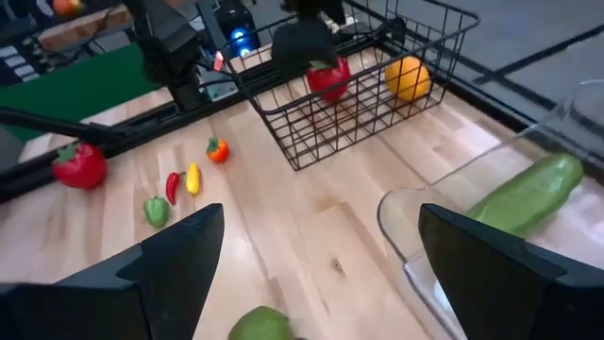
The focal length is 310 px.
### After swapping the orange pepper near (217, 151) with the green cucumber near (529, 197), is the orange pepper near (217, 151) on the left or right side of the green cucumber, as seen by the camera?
right

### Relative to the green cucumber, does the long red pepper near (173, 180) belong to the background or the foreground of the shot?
the background

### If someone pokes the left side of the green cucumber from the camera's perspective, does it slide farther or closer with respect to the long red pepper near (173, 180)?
farther

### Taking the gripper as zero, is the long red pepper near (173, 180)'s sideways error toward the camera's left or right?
left

